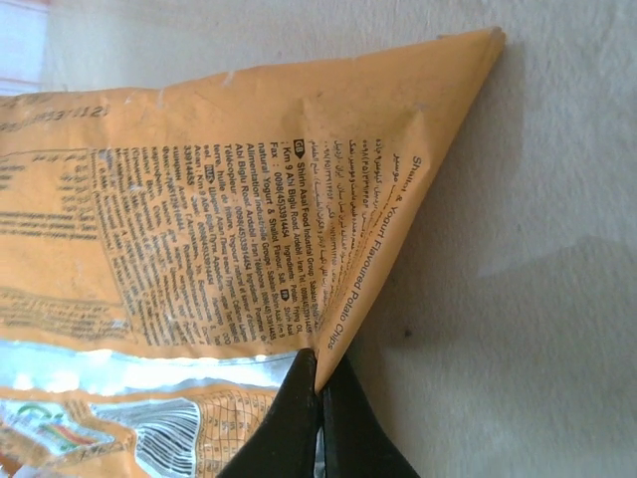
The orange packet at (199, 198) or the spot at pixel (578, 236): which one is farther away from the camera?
the orange packet at (199, 198)
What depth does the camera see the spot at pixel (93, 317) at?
Looks like 10.8 centimeters.
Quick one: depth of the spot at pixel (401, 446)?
I'd estimate 10.4 centimeters.
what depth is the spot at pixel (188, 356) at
10.4 centimeters from the camera.
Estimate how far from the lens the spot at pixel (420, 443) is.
9.9 centimeters, roughly.
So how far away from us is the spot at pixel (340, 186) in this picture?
It's 7.8 centimeters away.
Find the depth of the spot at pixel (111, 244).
9.8 centimeters from the camera.
